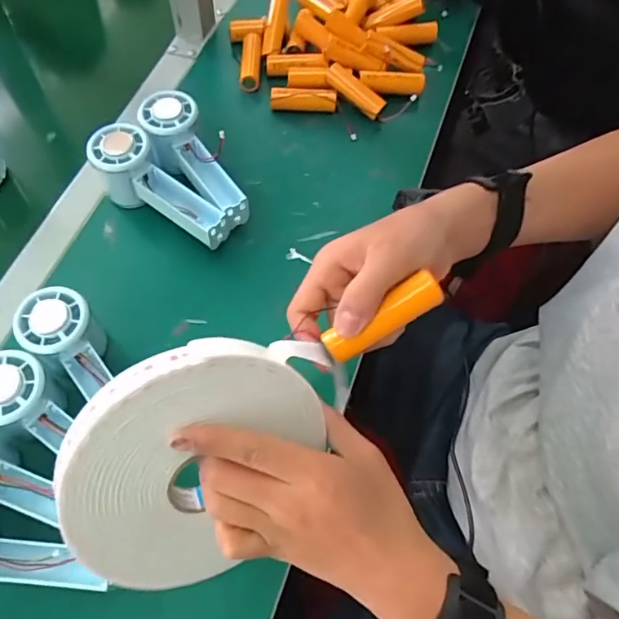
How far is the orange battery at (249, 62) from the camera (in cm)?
56.6
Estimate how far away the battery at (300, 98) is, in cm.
53.7
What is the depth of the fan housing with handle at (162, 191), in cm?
46.9
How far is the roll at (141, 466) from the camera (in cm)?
27.7
